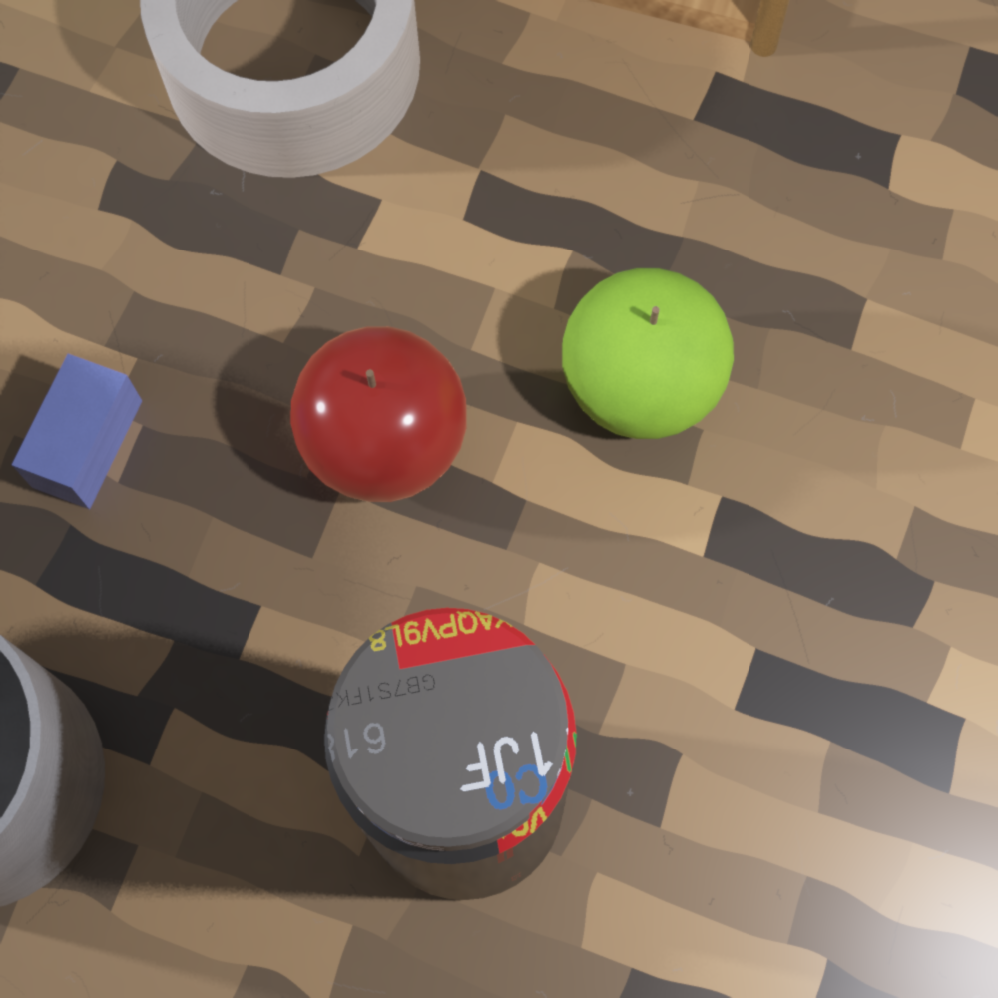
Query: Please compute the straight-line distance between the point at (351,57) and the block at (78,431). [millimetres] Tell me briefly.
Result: It comes to 169 mm.
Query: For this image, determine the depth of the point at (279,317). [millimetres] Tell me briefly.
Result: I'd estimate 630 mm.
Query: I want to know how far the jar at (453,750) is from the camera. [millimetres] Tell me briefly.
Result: I'd estimate 426 mm.
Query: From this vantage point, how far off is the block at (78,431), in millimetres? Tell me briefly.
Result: 590 mm or so.
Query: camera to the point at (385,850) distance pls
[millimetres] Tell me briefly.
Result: 457 mm from the camera.
